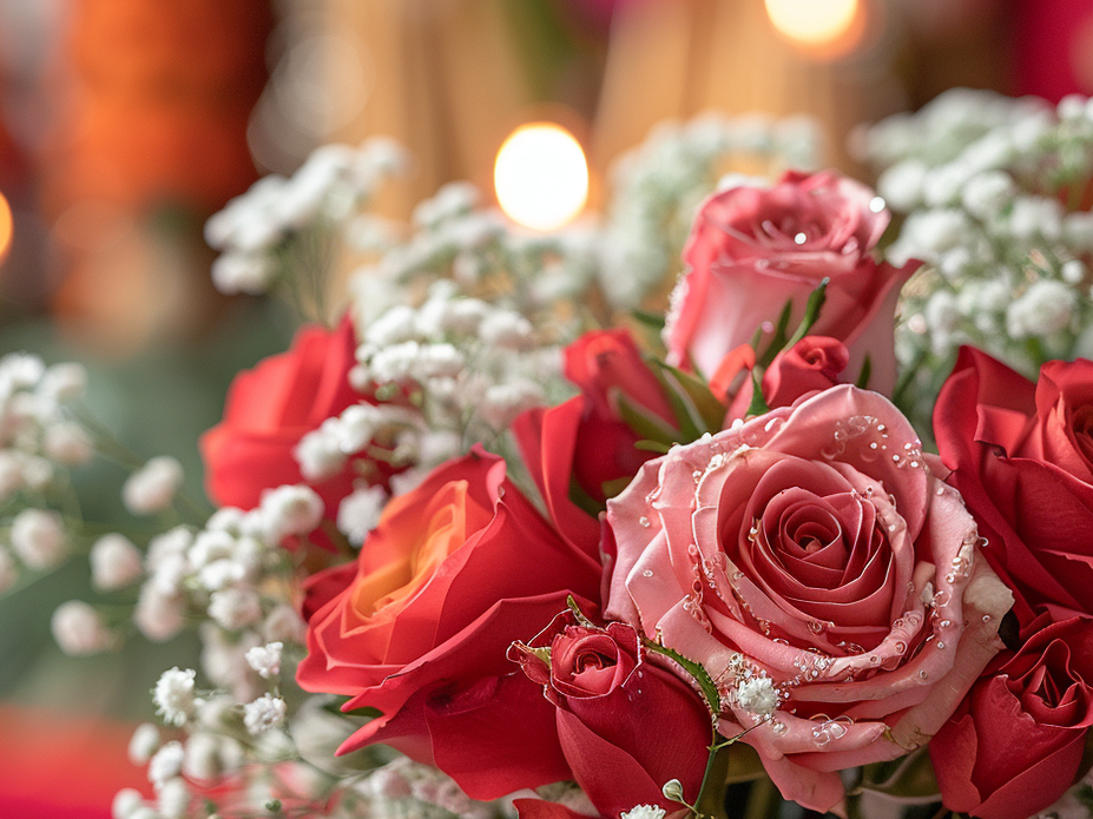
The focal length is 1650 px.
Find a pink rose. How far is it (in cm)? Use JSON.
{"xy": [811, 583], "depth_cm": 30.2}
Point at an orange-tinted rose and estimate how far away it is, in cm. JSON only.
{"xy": [449, 627], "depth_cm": 31.6}
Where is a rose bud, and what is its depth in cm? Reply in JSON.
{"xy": [607, 739], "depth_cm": 29.9}
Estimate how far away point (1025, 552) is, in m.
0.309
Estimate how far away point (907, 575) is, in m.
0.297
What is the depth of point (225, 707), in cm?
36.8
